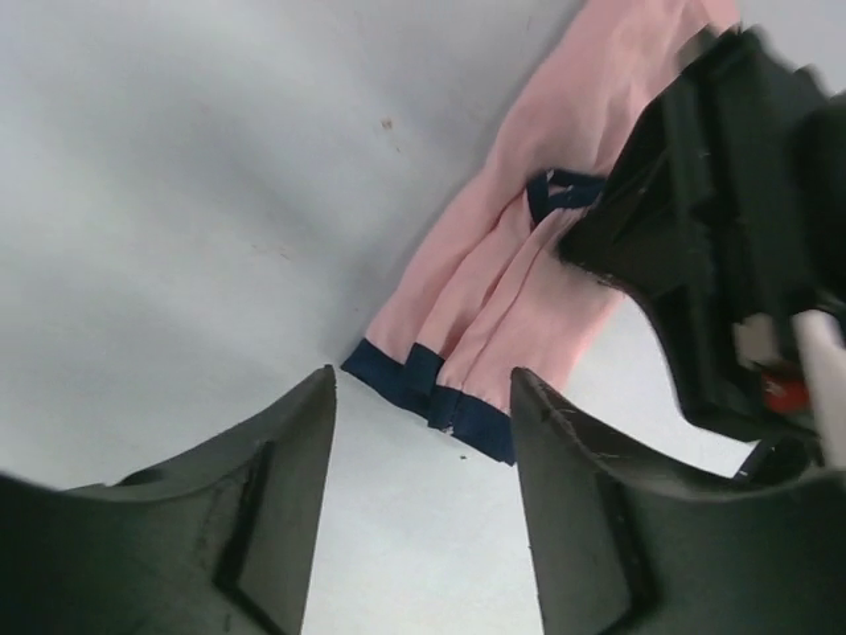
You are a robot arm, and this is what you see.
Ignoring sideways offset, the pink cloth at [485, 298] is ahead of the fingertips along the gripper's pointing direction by 5.9 centimetres.
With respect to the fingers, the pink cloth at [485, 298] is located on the right.
